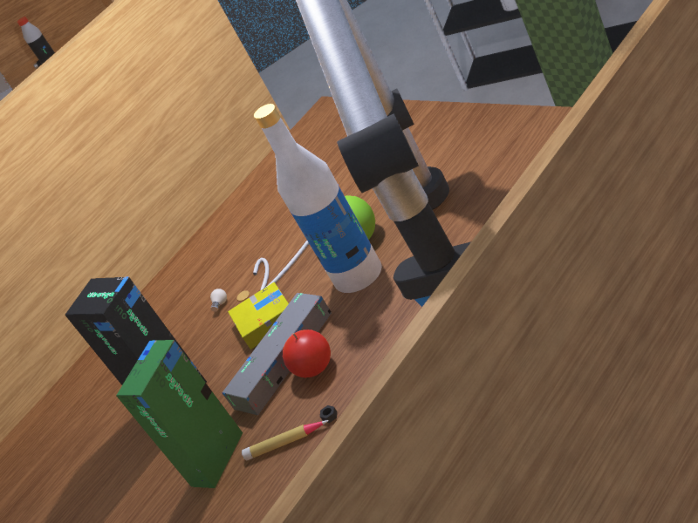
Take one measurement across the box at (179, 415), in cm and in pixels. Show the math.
Real size: about 9.7 cm
Endpoints: (152, 438), (211, 390)
Apparent size = sqrt((211 - 152)^2 + (438 - 390)^2) = 76 px
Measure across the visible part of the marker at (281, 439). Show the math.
Real size: about 11.9 cm
Endpoints: (242, 456), (328, 420)
Apparent size = sqrt((328 - 242)^2 + (456 - 420)^2) = 93 px
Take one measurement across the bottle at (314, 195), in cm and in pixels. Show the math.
Real size: about 7.4 cm
Endpoints: (290, 210), (337, 183)
Apparent size = sqrt((337 - 290)^2 + (210 - 183)^2) = 54 px
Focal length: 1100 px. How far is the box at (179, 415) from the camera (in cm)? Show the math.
Distance = focal length * real size / apparent size = 1100 * 9.7 / 76 = 140.4 cm
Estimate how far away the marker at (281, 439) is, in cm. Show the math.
Distance = focal length * real size / apparent size = 1100 * 11.9 / 93 = 140.8 cm
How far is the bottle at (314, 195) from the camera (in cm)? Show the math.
Distance = focal length * real size / apparent size = 1100 * 7.4 / 54 = 150.7 cm
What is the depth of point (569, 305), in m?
1.130
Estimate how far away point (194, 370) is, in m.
1.371
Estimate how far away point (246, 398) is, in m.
1.440
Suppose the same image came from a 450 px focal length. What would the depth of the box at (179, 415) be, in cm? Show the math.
Distance = focal length * real size / apparent size = 450 * 9.7 / 76 = 57.4 cm
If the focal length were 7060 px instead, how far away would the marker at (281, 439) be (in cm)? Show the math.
Distance = focal length * real size / apparent size = 7060 * 11.9 / 93 = 903.4 cm
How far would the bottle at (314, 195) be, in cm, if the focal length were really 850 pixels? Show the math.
Distance = focal length * real size / apparent size = 850 * 7.4 / 54 = 116.5 cm
